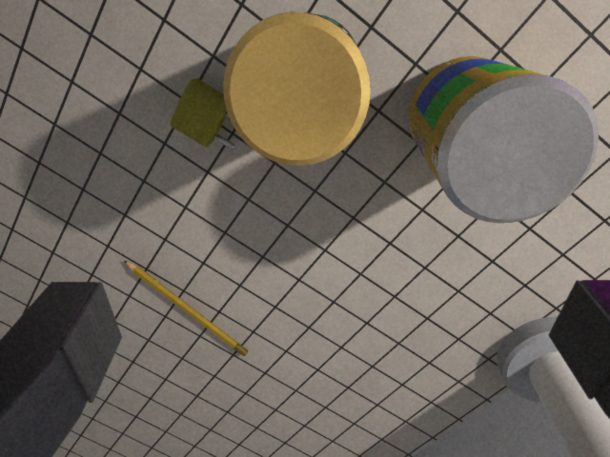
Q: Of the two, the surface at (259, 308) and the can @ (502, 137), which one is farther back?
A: surface at (259, 308)
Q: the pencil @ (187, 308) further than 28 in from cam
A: no
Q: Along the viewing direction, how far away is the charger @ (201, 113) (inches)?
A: 11.3
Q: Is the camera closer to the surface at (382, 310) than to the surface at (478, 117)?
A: no
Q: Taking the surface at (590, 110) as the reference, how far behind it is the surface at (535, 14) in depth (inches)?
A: 3.0
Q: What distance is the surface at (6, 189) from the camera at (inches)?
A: 13.9
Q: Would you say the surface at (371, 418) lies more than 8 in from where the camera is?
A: yes
